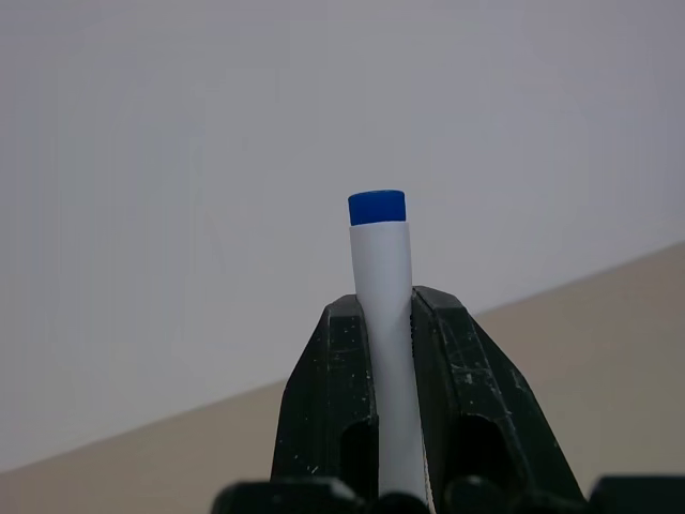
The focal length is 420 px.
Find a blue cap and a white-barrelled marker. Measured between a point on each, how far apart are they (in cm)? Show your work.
Blue cap: pixel (371, 206), depth ≈ 9.2 cm
White-barrelled marker: pixel (379, 230), depth ≈ 9.0 cm
Gap in the image plane ≈ 0.6 cm
Depth gap = 9.2 - 9.0 = 0.2 cm
Distance = √(gap in the image plane² + depth gap²) = √(0.6² + 0.2²) = 0.6 cm
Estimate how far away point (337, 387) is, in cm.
6.4
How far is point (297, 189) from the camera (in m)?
0.510
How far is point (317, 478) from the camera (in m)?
0.058
